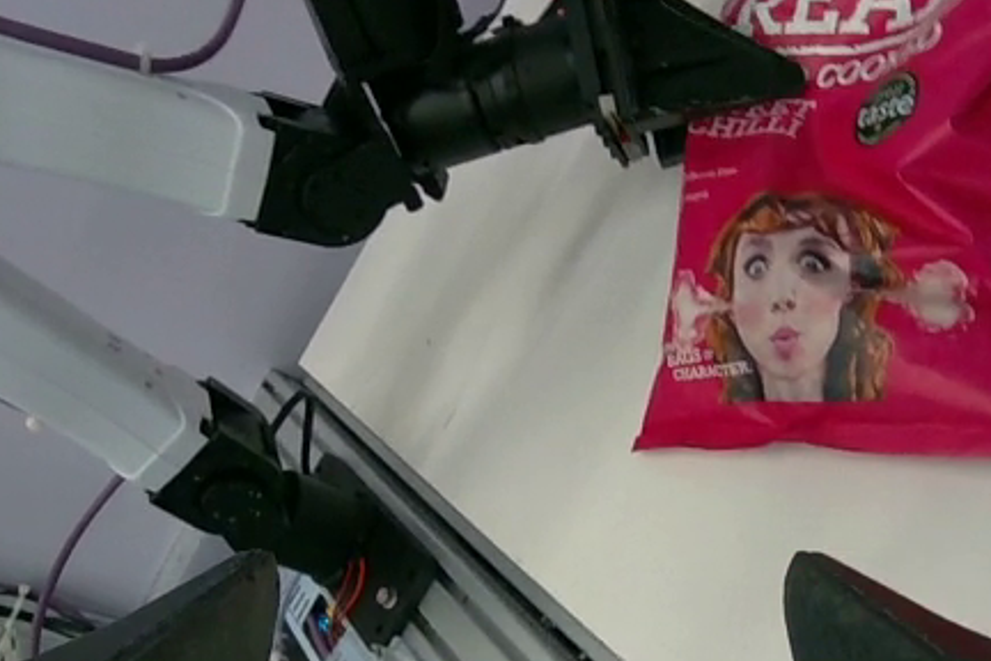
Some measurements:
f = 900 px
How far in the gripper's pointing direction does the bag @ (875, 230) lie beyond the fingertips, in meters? 0.218 m ahead.
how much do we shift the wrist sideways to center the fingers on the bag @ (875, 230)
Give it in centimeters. Estimate: 13.8 cm to the right.
